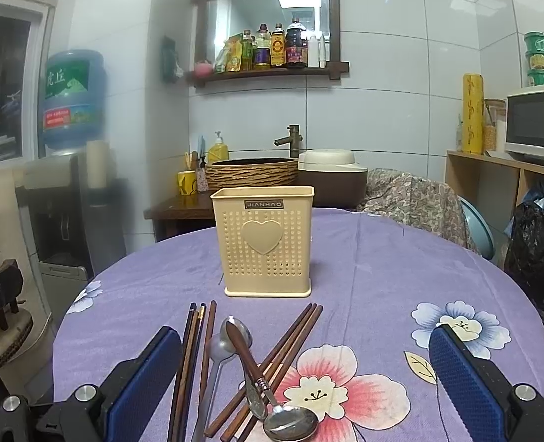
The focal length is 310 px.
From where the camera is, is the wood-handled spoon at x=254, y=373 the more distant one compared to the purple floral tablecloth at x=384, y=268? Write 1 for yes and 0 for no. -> 0
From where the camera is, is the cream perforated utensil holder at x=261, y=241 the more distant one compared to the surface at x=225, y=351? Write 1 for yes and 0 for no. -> 1
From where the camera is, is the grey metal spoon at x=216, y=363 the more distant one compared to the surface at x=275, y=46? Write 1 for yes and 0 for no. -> 0
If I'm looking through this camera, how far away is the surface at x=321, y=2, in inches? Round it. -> 48 in
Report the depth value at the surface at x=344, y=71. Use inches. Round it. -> 50 in
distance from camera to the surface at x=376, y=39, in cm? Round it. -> 123 cm
